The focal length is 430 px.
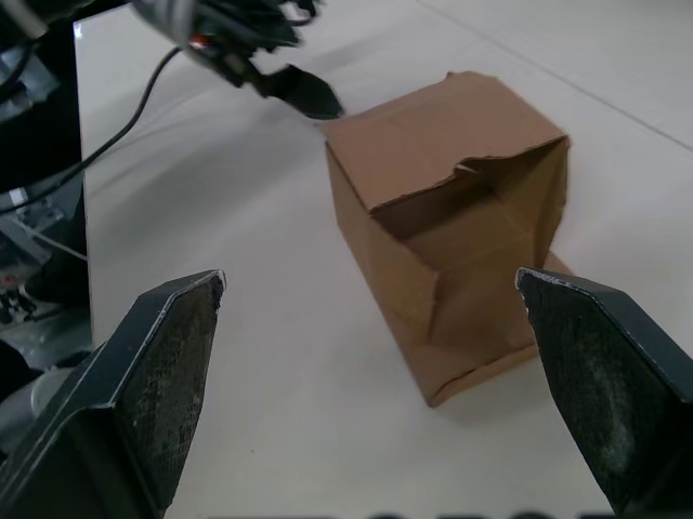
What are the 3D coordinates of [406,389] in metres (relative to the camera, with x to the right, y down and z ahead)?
(0.027, 0.061, 0.195)

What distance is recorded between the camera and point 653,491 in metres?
0.06

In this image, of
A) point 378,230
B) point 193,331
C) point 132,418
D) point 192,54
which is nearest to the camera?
point 132,418

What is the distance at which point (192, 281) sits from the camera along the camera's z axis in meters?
0.09

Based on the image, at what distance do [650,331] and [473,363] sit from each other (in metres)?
0.13

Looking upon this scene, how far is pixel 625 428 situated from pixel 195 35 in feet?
0.94

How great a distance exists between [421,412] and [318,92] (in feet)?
0.78

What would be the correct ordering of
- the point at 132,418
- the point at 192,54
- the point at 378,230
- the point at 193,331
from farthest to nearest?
the point at 192,54
the point at 378,230
the point at 193,331
the point at 132,418

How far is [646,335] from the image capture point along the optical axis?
0.06 metres

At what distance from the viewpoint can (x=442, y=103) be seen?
23.5cm

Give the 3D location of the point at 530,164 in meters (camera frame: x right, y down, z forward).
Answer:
(0.095, -0.049, 0.222)

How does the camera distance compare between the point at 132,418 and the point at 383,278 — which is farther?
the point at 383,278

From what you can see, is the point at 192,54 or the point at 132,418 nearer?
the point at 132,418

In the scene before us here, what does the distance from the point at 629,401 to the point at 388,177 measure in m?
0.15

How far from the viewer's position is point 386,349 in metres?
0.21

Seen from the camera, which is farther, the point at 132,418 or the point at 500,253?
the point at 500,253

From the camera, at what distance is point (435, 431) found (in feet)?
0.58

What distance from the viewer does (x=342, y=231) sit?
258mm

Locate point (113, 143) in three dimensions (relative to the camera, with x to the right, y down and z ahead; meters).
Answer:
(-0.207, -0.101, 0.369)

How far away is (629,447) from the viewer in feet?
0.21

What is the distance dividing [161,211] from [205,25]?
0.439 ft

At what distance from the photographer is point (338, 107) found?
0.31 metres

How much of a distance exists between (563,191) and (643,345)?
0.524 ft
